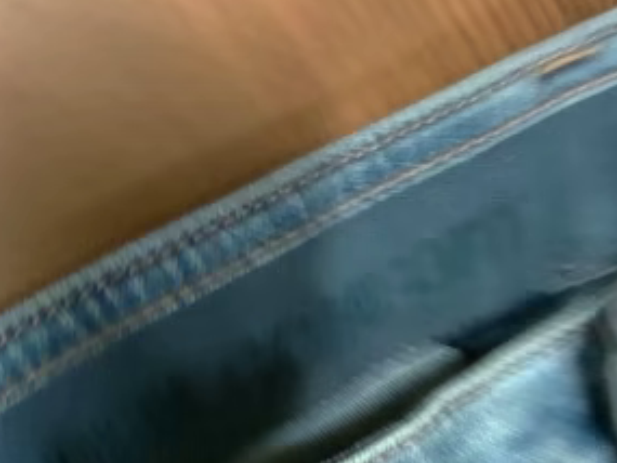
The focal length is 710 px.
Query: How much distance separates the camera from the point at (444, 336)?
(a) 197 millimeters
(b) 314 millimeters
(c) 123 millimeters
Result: (c) 123 millimeters
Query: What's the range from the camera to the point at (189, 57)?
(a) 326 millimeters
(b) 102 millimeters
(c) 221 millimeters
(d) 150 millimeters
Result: (b) 102 millimeters
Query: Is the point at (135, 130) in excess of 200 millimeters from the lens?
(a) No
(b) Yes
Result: (a) No
